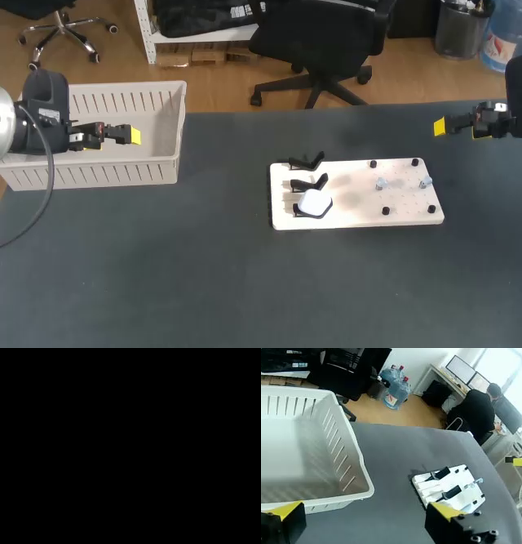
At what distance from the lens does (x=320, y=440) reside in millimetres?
325

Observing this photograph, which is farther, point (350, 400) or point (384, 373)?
point (384, 373)

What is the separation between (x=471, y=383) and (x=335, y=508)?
9.874ft

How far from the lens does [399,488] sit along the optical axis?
0.357 metres

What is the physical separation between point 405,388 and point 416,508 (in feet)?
6.518

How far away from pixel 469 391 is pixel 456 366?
4.415 ft

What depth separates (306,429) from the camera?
0.325 m

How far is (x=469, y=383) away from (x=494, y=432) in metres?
1.102

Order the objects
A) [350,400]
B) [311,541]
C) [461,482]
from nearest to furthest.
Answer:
1. [311,541]
2. [461,482]
3. [350,400]

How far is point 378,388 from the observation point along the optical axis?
2.170 m

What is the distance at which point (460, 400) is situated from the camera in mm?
3029

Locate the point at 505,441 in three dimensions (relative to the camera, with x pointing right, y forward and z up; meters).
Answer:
(1.899, 2.294, 0.058)

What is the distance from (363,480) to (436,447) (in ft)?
1.266

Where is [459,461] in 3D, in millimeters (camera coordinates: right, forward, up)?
(259, 595, -58)

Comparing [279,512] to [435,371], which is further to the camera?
[435,371]

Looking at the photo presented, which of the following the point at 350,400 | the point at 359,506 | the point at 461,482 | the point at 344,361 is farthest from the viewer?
the point at 350,400

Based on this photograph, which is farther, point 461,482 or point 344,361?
point 344,361

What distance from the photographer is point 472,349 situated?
2.714 meters

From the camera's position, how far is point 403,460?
0.428 m

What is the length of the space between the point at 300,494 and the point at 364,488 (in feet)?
0.361

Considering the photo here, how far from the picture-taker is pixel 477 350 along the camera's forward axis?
2.638 metres

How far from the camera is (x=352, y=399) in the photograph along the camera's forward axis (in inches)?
51.24

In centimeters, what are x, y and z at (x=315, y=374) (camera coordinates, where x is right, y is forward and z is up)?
(-60.1, 117.3, 58.6)
